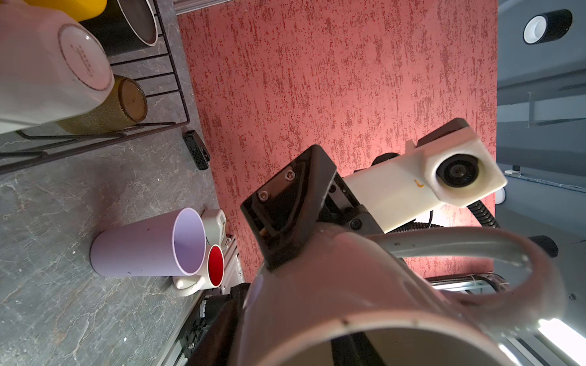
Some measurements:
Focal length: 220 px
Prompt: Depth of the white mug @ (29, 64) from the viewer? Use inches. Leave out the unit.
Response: 5.7

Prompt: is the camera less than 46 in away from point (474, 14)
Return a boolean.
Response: True

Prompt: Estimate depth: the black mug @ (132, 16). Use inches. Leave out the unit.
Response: 10.4

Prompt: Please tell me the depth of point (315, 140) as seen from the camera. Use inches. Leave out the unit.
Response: 30.2

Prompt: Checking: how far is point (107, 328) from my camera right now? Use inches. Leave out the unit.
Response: 11.8

